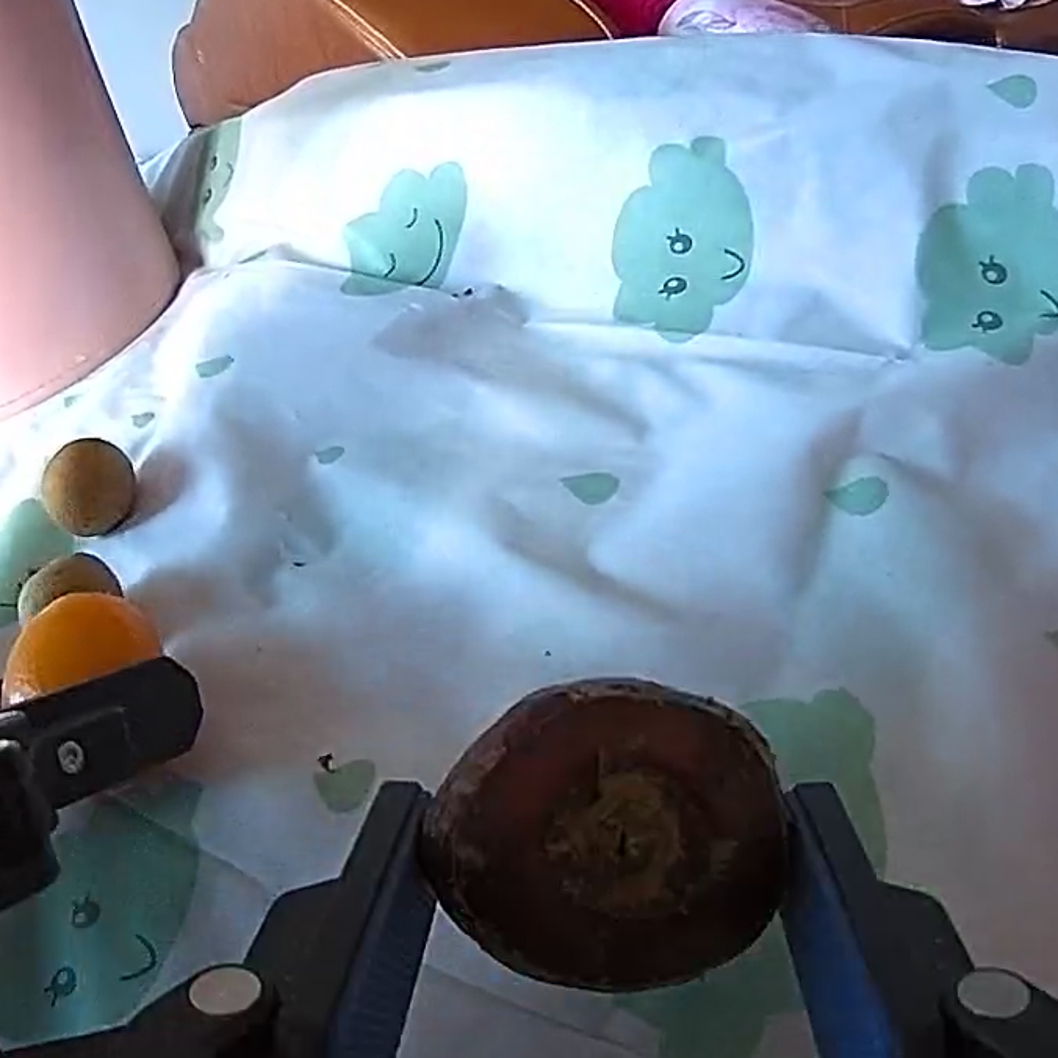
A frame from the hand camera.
Which direction, right or left, would you tug the round orange at pixel (80,637) to get it nearer the middle of the image? Return JSON.
Answer:
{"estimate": "right"}
Which is horizontally closer to the image's right edge, the dark brown fruit at pixel (601,841) or the round orange at pixel (80,637)? Return JSON.
Answer:
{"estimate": "the dark brown fruit"}
